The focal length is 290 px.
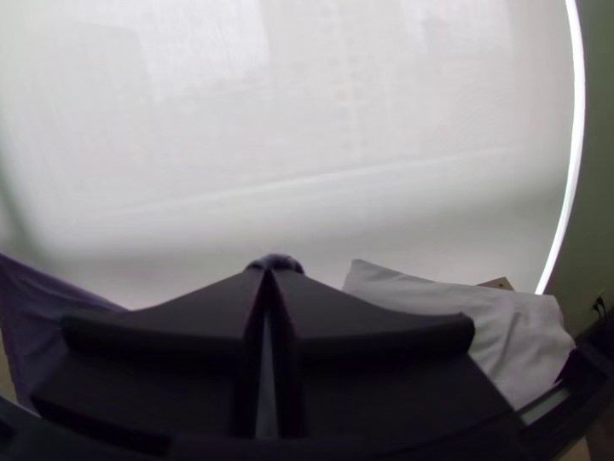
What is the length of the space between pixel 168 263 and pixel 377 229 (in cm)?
39.5

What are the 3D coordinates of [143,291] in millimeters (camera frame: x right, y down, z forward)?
(-353, 145, 566)

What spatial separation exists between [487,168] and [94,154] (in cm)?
70.5

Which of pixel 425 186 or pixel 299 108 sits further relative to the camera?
pixel 425 186

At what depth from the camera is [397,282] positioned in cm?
36.5

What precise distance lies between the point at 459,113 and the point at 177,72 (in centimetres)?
44.0

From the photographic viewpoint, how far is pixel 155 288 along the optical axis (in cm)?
56.1

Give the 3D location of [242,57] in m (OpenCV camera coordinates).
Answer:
(-0.085, -0.238, 0.347)

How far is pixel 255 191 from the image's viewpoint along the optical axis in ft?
1.49

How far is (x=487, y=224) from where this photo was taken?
1.656 feet

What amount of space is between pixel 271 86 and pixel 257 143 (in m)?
0.09

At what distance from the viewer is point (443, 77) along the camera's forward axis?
14.52 inches

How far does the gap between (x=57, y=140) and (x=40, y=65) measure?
6.26 inches

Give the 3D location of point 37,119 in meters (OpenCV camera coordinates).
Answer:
(-0.520, -0.200, 0.357)

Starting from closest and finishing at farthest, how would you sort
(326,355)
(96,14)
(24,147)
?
(326,355) < (96,14) < (24,147)

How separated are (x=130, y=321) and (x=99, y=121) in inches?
19.75

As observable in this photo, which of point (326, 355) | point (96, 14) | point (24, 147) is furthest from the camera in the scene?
point (24, 147)

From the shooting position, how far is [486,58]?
0.35 meters

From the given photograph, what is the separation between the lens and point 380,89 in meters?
0.38

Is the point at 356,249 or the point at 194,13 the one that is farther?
the point at 356,249

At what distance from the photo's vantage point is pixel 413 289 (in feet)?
1.12

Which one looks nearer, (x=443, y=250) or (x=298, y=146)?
(x=298, y=146)

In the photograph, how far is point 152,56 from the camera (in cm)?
33.2
